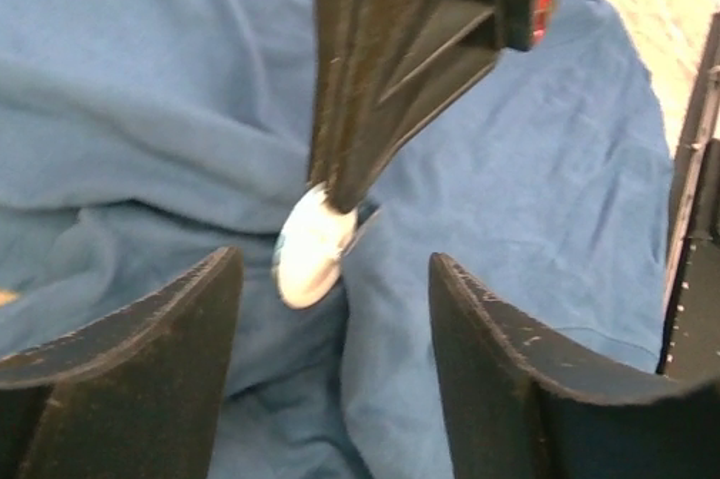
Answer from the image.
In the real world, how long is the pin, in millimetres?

34mm

